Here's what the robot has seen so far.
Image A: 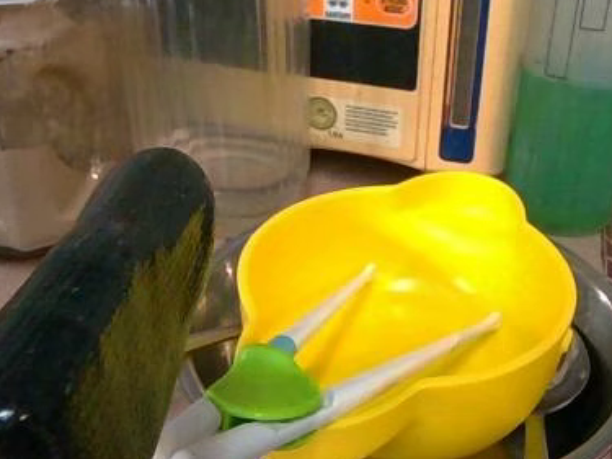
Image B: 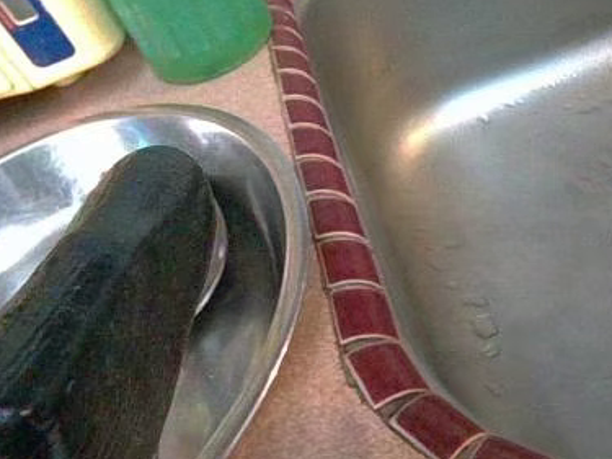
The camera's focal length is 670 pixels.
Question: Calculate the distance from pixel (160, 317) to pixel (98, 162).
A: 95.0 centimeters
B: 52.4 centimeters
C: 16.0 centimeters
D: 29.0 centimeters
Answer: C

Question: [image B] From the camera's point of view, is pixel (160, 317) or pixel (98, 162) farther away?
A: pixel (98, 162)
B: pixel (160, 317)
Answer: A

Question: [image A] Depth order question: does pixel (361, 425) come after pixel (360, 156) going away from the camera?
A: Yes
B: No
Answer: B

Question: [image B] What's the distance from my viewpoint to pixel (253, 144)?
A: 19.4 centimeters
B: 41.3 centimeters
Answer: A

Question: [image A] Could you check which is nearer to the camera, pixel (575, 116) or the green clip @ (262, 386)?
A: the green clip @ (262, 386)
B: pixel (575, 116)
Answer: A

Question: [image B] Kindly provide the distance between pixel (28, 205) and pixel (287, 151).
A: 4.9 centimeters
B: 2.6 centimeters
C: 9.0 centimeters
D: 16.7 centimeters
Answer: C

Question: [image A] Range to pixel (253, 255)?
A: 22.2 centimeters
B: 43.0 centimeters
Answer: A

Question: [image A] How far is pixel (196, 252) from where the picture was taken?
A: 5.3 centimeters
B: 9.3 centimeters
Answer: B

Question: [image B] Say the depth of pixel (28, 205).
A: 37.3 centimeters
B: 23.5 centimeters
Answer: B

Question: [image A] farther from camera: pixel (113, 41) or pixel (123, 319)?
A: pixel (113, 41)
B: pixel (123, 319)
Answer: A

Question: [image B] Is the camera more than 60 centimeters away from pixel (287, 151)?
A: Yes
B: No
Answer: B

